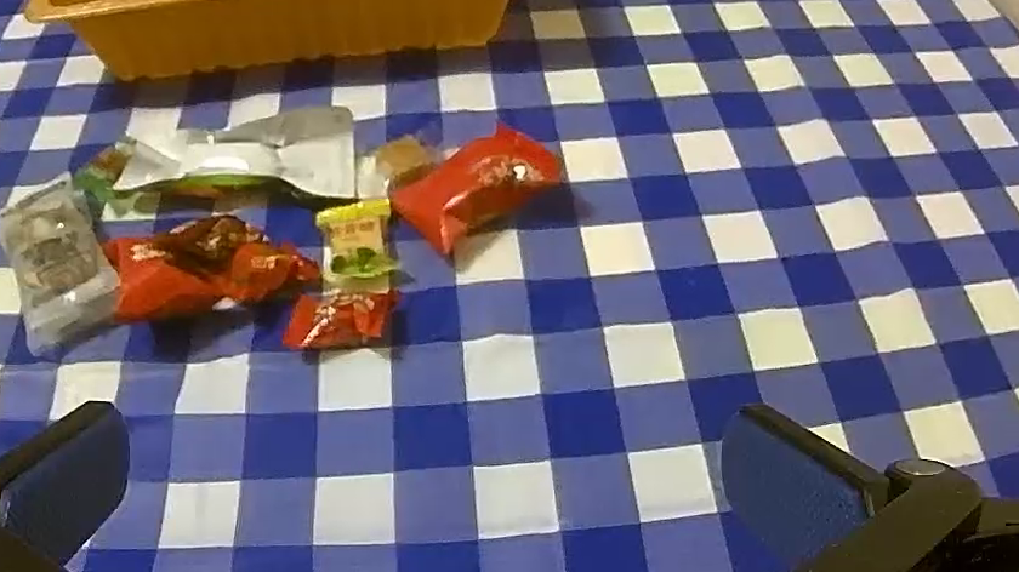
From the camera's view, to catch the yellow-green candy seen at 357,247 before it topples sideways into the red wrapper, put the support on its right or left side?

left

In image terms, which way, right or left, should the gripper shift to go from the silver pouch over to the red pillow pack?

right

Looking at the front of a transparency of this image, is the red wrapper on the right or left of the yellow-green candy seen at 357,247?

left

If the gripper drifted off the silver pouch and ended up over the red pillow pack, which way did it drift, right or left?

right

